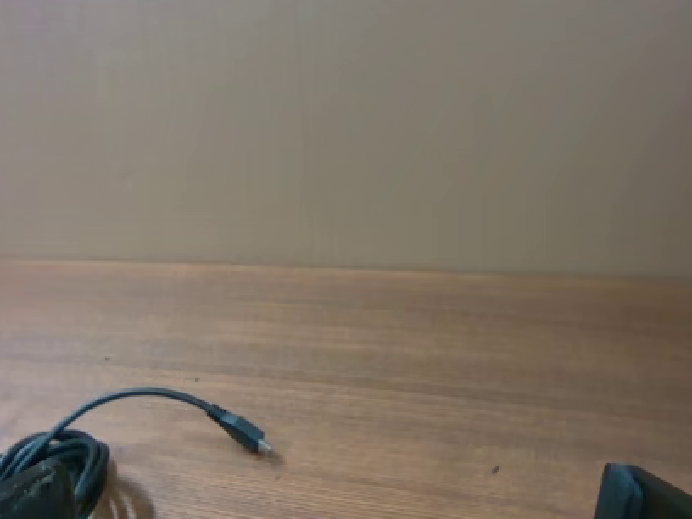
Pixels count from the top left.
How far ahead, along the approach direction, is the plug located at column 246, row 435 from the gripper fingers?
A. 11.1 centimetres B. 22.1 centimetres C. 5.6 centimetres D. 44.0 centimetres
B. 22.1 centimetres
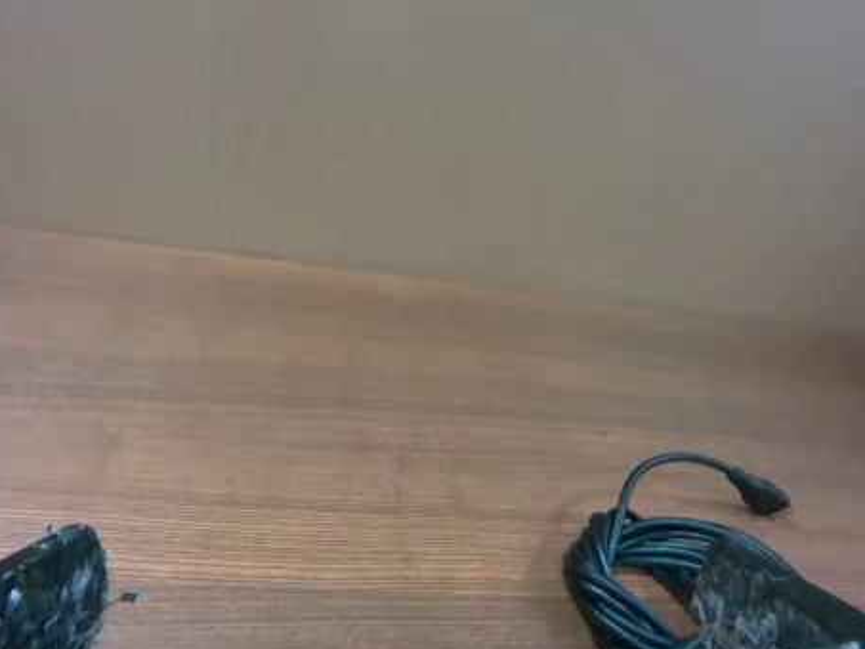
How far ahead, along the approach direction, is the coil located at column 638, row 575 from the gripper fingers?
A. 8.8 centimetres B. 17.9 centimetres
B. 17.9 centimetres
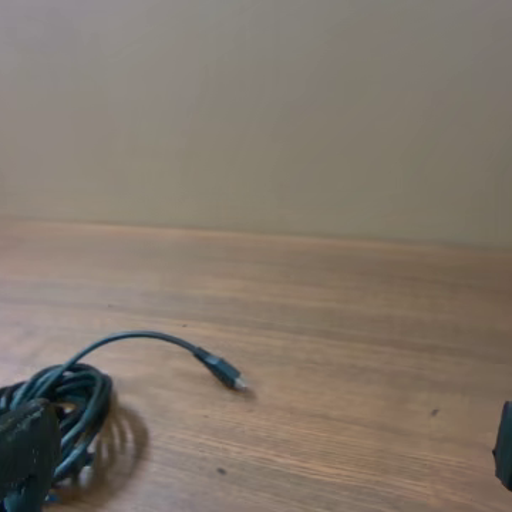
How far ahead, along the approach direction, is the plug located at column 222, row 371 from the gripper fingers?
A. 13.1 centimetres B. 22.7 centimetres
B. 22.7 centimetres
